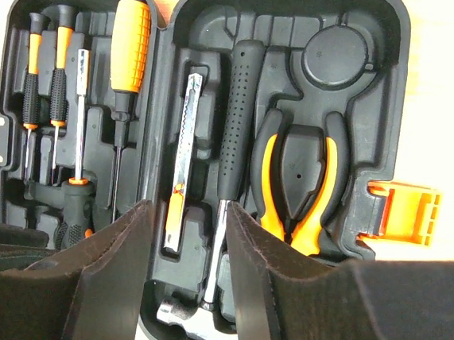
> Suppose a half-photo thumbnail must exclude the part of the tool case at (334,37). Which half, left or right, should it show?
Left
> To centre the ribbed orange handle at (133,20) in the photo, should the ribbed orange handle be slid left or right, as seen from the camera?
Right
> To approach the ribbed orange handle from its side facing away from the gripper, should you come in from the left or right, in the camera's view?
Left
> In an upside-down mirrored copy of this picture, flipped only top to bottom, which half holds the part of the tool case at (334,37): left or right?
Right
